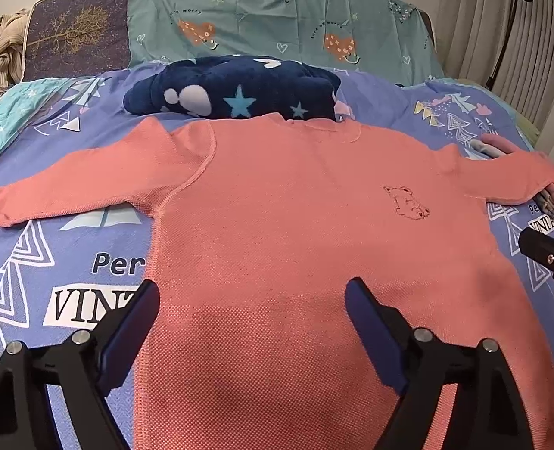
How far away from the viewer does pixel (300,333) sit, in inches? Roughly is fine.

6 inches.

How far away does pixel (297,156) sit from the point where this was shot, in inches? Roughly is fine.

11 inches.

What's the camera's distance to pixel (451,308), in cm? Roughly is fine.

18 centimeters.

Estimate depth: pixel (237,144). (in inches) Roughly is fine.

12 inches.

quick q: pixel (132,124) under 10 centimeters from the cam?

No.

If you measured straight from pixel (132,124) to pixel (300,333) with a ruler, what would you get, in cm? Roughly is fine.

37 centimeters.

